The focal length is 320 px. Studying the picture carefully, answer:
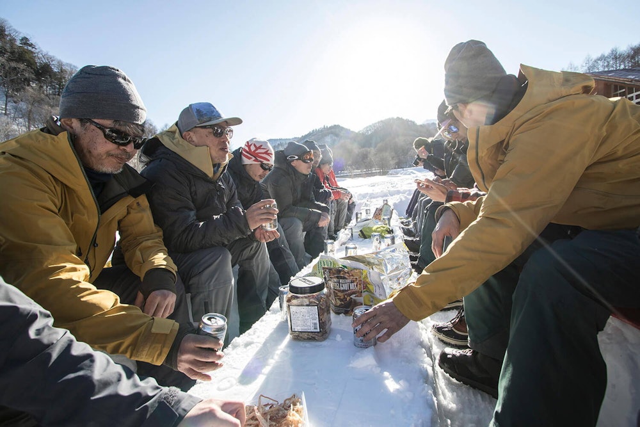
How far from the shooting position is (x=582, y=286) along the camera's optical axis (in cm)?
85

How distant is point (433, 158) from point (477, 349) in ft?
13.4

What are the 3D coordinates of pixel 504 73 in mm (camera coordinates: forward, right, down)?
(1333, 772, -583)

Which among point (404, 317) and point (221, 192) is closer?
point (404, 317)

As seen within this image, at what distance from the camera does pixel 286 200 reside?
153 inches

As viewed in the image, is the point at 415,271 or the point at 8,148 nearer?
the point at 8,148

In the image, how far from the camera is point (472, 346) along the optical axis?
132 cm

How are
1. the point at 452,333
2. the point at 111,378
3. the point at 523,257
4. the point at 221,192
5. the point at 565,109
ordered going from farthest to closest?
the point at 221,192, the point at 452,333, the point at 523,257, the point at 565,109, the point at 111,378

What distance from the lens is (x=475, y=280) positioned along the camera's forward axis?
1006 millimetres

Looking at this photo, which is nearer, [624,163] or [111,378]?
[111,378]

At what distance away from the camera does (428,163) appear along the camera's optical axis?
529 centimetres

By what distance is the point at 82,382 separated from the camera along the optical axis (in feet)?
2.13

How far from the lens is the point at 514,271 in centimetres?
129

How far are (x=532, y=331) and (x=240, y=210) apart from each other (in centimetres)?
182

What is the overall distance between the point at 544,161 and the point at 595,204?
26 cm

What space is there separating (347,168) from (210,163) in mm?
43632

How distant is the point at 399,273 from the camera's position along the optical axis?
74.5 inches

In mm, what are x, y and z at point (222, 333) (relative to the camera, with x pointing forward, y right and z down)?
(1176, -360, 444)

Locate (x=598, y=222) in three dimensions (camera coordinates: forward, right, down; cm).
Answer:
(104, 90, 3)

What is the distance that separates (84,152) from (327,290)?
4.52 feet

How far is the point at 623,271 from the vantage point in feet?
2.77

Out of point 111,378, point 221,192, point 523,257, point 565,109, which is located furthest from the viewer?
point 221,192

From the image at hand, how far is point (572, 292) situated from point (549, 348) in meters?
0.16
